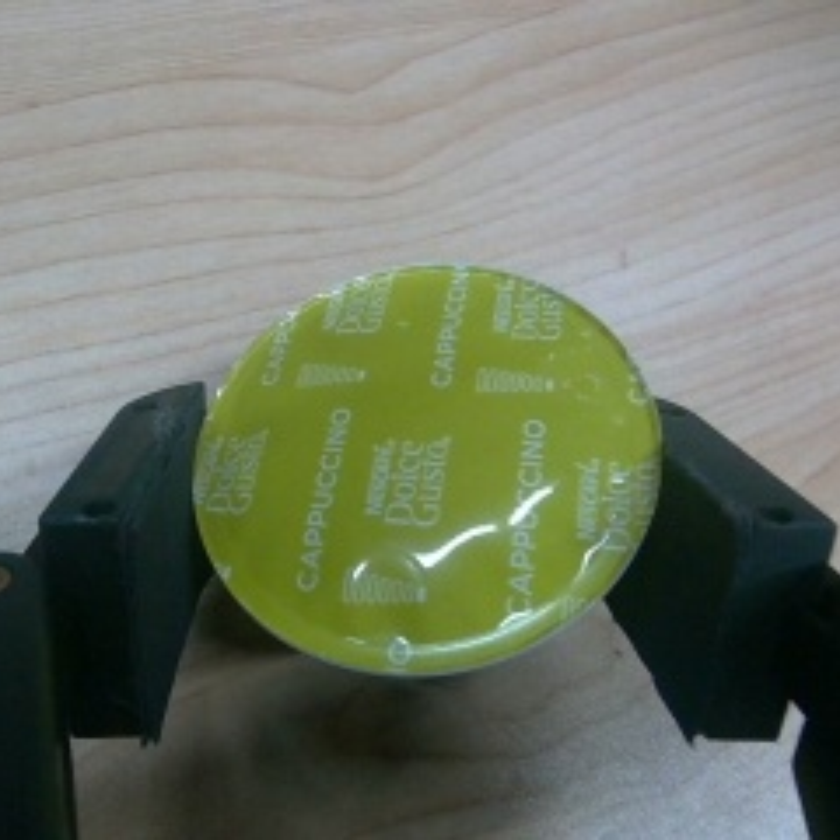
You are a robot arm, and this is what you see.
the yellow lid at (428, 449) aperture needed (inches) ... 2.1
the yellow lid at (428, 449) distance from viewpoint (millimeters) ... 84
